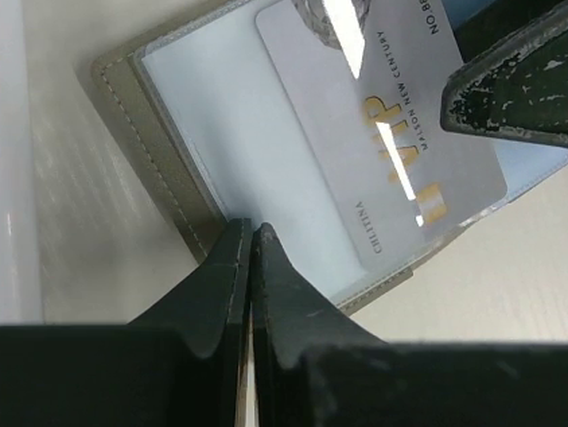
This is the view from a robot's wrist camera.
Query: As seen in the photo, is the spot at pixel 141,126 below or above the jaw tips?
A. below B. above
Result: B
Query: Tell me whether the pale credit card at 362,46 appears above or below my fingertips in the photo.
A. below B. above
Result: B
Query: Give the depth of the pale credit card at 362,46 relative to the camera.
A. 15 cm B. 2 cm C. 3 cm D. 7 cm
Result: A
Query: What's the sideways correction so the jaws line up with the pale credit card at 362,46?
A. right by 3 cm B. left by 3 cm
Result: A
